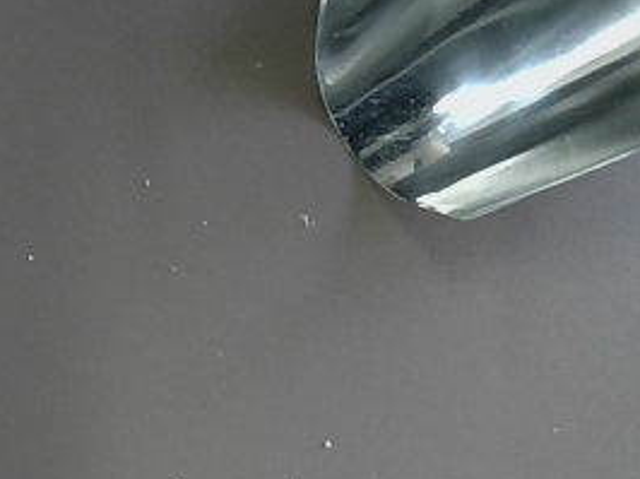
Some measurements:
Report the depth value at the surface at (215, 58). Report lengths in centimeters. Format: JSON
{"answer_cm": 30.9}

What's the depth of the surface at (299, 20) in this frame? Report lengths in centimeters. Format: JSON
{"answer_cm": 31.0}

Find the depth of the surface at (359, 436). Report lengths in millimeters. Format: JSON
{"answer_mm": 310}

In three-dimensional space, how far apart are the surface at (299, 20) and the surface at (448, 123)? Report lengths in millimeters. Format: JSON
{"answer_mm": 51}

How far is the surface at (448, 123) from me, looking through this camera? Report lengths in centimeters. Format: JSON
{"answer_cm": 29.4}

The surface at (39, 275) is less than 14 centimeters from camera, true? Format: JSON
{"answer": false}

